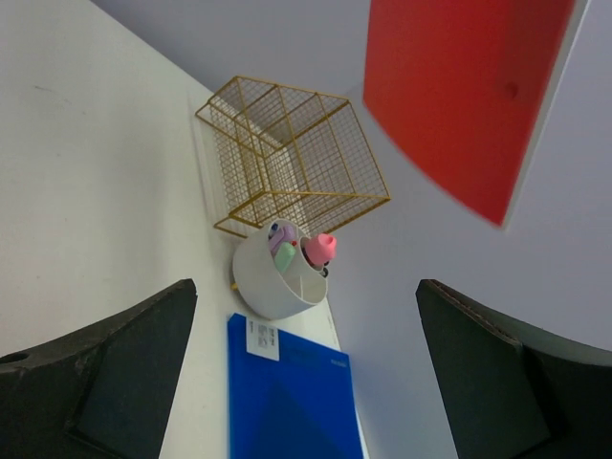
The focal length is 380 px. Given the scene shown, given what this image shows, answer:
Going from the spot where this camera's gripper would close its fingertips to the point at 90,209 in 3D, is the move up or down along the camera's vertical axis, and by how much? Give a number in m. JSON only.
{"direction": "up", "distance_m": 0.049}

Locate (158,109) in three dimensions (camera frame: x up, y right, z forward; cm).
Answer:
(20.7, -25.7, 63.1)

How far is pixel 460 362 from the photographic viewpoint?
10.9 cm

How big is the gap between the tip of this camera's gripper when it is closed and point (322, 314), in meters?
0.63

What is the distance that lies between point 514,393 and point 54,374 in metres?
0.09

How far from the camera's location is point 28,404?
61mm

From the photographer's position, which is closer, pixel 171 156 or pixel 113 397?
pixel 113 397

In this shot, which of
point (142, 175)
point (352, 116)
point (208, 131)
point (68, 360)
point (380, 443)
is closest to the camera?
point (68, 360)

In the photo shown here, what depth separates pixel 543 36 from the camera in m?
0.20

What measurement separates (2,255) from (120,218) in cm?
14.0

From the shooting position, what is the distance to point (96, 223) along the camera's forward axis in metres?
0.43

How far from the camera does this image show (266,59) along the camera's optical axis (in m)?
0.83

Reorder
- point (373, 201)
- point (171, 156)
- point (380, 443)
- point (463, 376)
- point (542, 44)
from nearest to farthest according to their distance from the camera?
point (463, 376), point (542, 44), point (171, 156), point (380, 443), point (373, 201)

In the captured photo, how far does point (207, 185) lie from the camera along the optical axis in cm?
64.4

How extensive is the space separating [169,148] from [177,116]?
0.09 meters

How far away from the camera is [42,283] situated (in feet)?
1.16

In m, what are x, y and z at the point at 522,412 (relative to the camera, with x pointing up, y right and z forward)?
(-0.038, 0.044, 0.078)

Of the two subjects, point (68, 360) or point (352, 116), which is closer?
point (68, 360)

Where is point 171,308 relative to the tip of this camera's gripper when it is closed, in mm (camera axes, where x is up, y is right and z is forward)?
(-2, -44, -24)

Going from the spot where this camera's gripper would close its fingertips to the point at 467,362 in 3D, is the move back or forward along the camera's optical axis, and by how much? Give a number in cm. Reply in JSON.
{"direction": "back", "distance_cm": 4.4}

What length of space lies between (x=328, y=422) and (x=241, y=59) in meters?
0.73

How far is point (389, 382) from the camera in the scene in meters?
0.69

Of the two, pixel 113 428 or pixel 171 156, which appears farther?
pixel 171 156

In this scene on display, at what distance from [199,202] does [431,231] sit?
0.43 metres

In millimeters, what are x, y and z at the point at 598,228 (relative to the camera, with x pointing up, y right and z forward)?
(6, 441, 570)

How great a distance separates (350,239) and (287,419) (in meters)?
0.41

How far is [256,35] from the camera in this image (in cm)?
77.6
